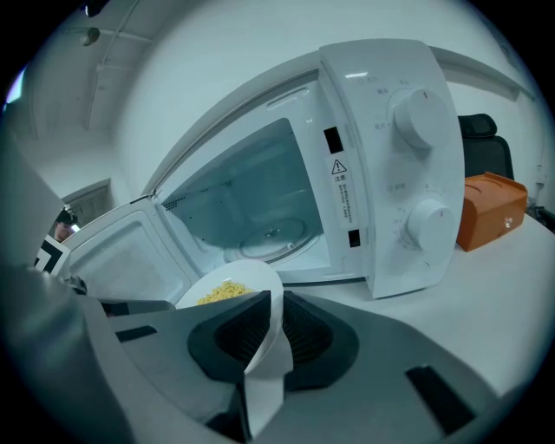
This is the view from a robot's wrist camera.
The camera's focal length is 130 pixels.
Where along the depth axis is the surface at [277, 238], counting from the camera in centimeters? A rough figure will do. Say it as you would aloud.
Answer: Thirty centimetres.
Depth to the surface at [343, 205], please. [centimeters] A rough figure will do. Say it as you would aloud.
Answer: Twelve centimetres.
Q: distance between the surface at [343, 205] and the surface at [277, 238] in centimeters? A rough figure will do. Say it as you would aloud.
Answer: Nineteen centimetres.
